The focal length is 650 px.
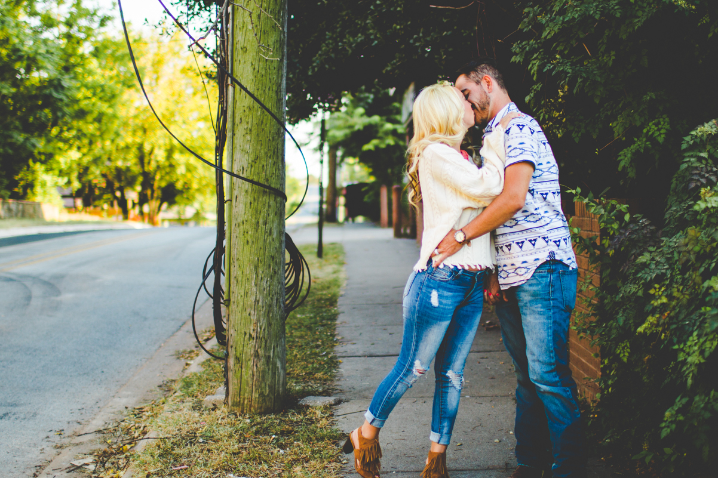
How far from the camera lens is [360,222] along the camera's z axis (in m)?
27.3

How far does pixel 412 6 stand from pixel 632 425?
438 centimetres

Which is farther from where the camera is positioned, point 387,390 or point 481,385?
point 481,385

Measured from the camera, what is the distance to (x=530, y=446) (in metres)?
3.29

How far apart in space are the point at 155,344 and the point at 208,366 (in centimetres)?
139

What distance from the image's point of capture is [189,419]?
4177 millimetres

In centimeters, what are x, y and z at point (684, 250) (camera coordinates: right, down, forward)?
(121, 4, 254)

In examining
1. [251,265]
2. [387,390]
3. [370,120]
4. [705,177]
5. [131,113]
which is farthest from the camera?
[131,113]

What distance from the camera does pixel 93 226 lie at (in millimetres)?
29170

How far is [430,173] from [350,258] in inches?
391

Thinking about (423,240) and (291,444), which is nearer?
(423,240)

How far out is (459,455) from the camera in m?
3.69

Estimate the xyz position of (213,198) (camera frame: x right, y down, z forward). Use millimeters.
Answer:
(-14150, -3958, 62182)

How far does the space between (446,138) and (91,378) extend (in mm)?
4031

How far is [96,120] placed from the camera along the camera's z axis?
91.4ft

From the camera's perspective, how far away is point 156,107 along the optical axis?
36.5 metres

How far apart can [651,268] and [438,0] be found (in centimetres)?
397

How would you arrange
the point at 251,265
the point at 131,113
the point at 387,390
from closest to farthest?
the point at 387,390 → the point at 251,265 → the point at 131,113

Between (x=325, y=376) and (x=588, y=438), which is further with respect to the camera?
(x=325, y=376)

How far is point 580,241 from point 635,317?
2.25ft

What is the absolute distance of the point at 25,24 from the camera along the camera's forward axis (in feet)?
74.7

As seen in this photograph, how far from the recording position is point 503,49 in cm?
572

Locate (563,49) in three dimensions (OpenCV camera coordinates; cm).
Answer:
(119, -112, 389)
